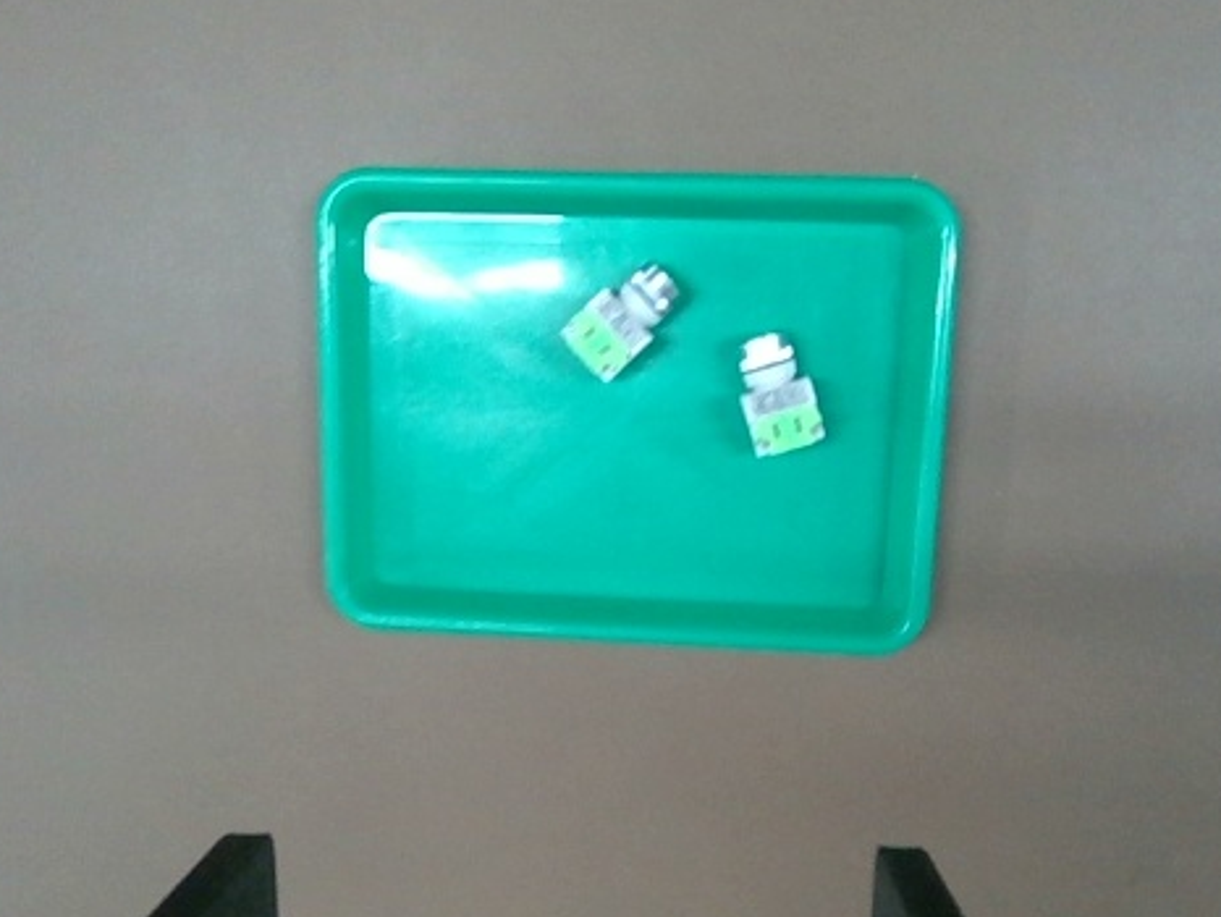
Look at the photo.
### Let's figure out how wide the shallow green plastic tray at column 512, row 493 is.
A) 33.7 cm
B) 17.4 cm
C) 9.0 cm
A

